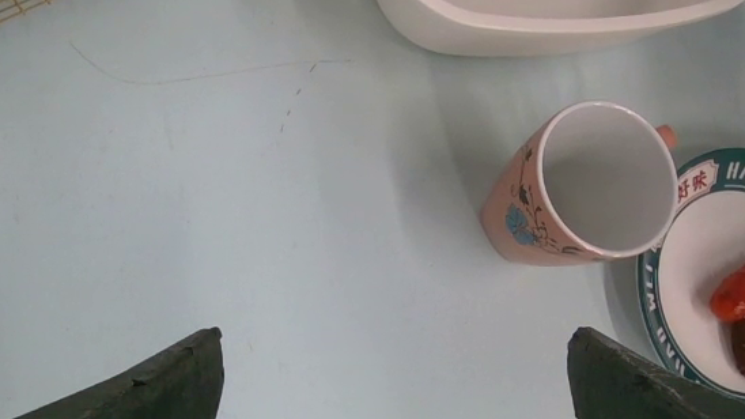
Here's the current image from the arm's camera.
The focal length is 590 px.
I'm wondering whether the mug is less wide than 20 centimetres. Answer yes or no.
Yes.

